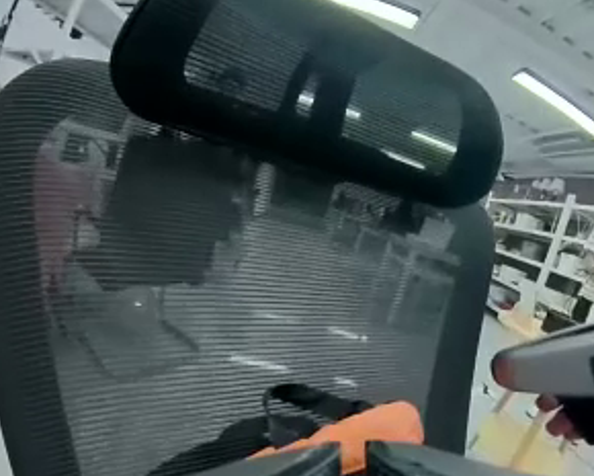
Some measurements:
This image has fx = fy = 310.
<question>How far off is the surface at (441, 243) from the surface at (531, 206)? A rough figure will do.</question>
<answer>181 inches.</answer>
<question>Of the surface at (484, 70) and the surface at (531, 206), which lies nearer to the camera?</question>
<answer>The surface at (484, 70).</answer>
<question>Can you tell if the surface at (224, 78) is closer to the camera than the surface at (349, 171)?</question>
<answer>Yes.</answer>
